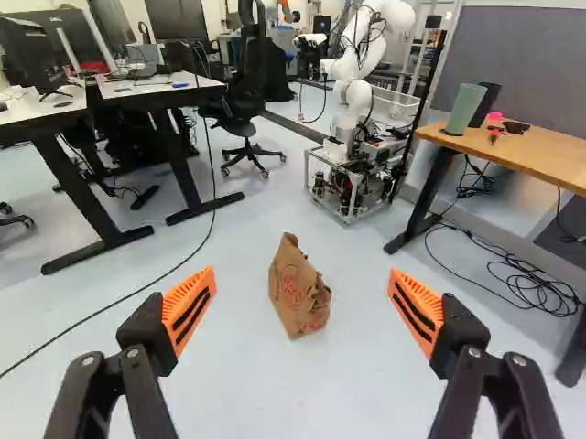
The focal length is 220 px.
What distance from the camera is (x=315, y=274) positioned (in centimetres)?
84.2

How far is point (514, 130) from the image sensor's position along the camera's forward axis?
91.5cm

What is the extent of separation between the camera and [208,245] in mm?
1383

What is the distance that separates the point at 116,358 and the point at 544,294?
1.715 metres

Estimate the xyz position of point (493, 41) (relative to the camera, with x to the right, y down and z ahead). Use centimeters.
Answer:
(93.5, -91.2, 101.8)

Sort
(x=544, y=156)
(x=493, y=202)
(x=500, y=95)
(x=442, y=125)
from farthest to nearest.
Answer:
1. (x=493, y=202)
2. (x=500, y=95)
3. (x=442, y=125)
4. (x=544, y=156)

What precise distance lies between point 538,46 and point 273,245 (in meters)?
1.610

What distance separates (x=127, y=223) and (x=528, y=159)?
2.174 meters

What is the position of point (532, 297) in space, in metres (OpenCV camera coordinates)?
(1.188, 0.356, 1.097)

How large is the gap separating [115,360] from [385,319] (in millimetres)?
1107

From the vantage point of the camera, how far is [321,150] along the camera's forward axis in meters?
1.524

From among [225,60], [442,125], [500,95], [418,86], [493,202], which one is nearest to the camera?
[442,125]

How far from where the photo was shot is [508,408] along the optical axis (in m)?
0.097

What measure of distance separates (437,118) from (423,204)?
1.928ft

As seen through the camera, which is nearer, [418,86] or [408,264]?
[408,264]

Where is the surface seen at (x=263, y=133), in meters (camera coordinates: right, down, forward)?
(-0.522, -1.288, 2.975)

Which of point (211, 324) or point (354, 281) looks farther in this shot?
point (354, 281)

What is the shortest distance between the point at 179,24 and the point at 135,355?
4418 mm

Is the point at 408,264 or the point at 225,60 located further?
the point at 225,60

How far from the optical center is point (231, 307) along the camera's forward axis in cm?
106.9

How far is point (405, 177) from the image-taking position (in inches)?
62.38

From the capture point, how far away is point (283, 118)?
3.478m

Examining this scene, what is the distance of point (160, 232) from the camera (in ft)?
4.830
